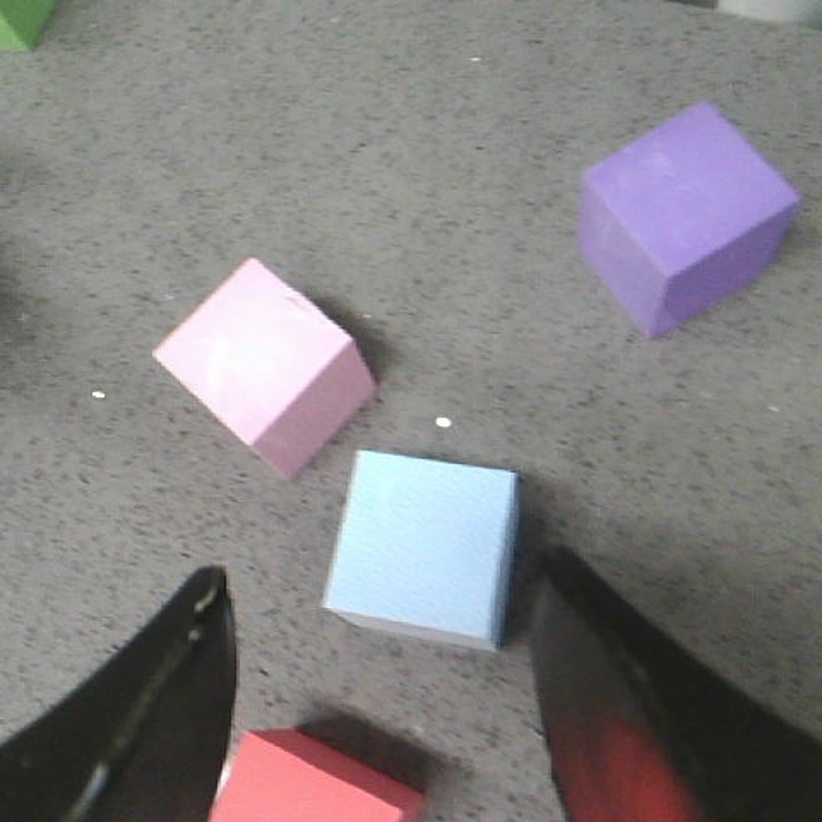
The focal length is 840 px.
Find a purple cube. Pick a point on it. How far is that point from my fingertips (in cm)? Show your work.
Where the fingertips would meet: at (396, 622), depth ≈ 11.7 cm
Purple cube: at (685, 209), depth ≈ 33.3 cm
Forward = object depth − fingertip depth = 33.3 − 11.7 = 21.6 cm
Right of the fingertips ≈ 11.9 cm
Down from the fingertips ≈ -10.3 cm
Total distance = √(forward² + right² + down²) = √(21.6² + 11.9² + (-10.3)²) = 26.7 cm
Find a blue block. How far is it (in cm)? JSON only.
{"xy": [423, 555], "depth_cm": 29.8}
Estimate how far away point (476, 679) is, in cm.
34.0
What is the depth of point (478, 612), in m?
0.288
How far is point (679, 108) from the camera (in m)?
0.419
